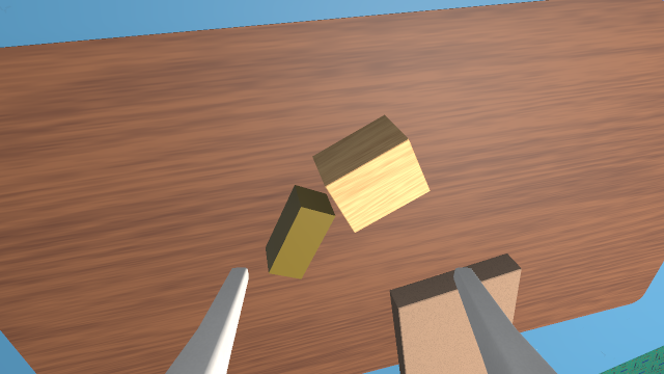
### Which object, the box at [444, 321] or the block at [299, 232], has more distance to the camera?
The box.

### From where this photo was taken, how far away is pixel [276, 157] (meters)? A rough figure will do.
About 0.24 m.

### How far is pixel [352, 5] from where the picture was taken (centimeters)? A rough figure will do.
About 21 cm.

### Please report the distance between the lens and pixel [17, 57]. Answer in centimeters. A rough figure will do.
About 18 cm.

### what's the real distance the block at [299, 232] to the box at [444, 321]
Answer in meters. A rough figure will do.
About 0.19 m.

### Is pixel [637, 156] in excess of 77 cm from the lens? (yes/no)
No.

